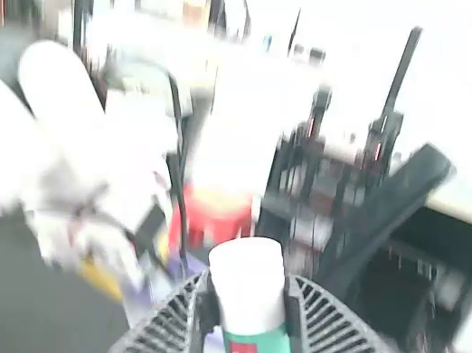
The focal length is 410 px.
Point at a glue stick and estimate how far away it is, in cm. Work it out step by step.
Location: (247, 268)
Edge pixels: (224, 341), (285, 333)
Size in the image = sqrt((285 - 224)**2 + (341 - 333)**2) = 62 px
True size ~ 1.8 cm
Distance from the camera = focal length * true size / size in the image = 410 * 1.8 / 62 = 11.9 cm
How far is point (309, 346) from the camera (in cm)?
9.6
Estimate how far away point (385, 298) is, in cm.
179.8
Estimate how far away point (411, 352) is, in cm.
187.1
